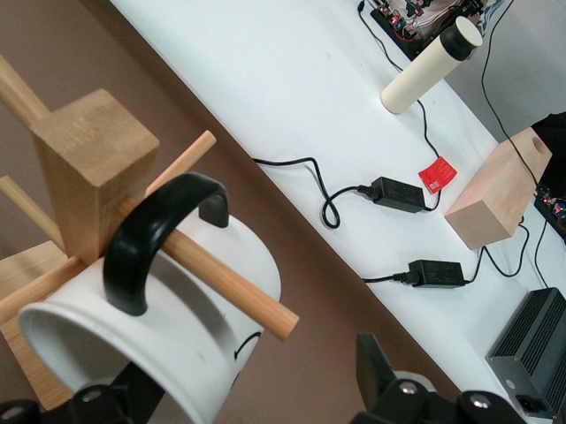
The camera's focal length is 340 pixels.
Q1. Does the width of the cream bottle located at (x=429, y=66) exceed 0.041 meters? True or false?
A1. True.

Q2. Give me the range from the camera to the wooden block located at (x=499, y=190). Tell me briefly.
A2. About 0.691 meters.

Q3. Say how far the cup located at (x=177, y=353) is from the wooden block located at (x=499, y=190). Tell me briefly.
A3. About 0.746 meters, straight-line.

